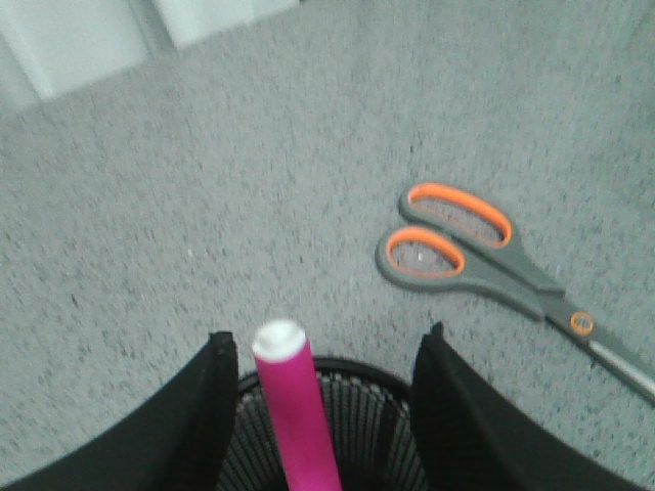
The distance from the camera to the point at (x=410, y=133) is 14.2 inches.
The distance from the camera to the point at (x=323, y=114) is 14.8 inches.
The distance from the camera to the point at (x=345, y=198) is 12.7 inches.
